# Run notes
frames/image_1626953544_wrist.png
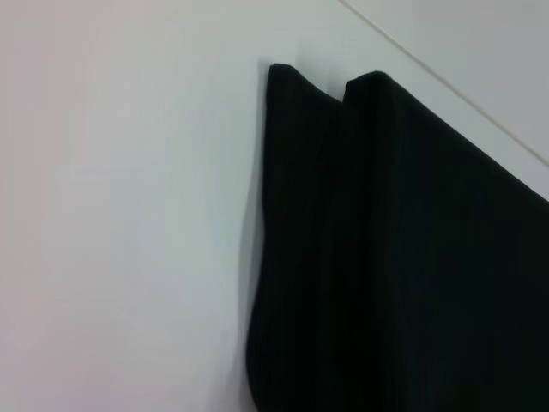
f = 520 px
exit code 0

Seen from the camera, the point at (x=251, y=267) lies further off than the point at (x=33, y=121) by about four centimetres.
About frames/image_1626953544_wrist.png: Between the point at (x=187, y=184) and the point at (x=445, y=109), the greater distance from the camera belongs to the point at (x=445, y=109).
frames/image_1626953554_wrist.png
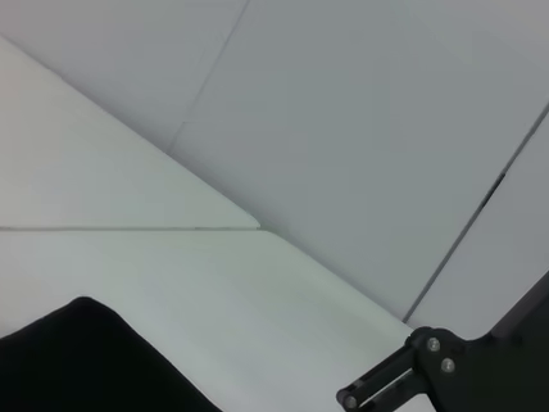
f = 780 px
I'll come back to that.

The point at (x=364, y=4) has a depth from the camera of ninety-five centimetres.
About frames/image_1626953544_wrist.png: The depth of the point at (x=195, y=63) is twenty-three centimetres.
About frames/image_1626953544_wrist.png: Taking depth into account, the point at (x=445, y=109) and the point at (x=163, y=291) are twenty-six centimetres apart.
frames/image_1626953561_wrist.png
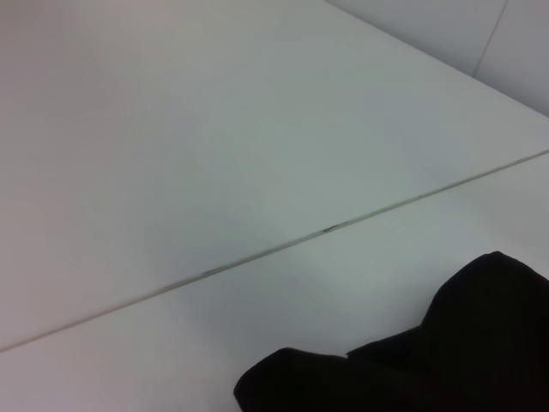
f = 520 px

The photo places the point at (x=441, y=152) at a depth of fifty-seven centimetres.
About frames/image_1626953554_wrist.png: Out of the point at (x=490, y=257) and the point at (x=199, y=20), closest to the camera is the point at (x=490, y=257).
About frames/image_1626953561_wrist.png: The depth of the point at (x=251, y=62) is sixty-six centimetres.
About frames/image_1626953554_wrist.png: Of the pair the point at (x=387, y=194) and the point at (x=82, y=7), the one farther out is the point at (x=82, y=7).
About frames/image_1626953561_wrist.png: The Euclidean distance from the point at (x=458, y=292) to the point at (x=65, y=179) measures twenty-eight centimetres.
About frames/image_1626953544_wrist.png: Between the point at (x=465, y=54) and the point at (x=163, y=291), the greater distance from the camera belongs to the point at (x=465, y=54).
